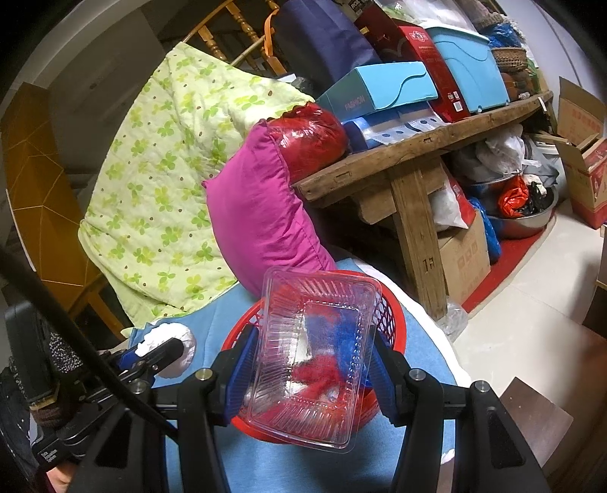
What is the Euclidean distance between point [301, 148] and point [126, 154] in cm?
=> 116.4 cm
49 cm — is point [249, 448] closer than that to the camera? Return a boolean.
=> True
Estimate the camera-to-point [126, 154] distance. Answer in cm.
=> 87.8 cm
